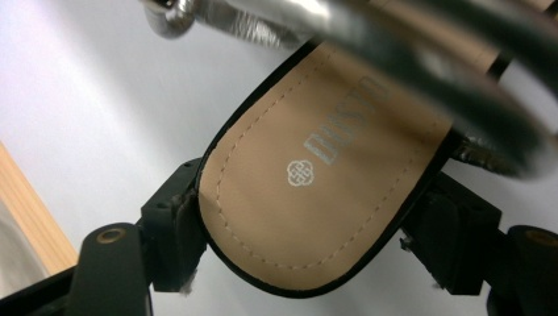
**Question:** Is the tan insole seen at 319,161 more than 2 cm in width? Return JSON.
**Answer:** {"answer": true}

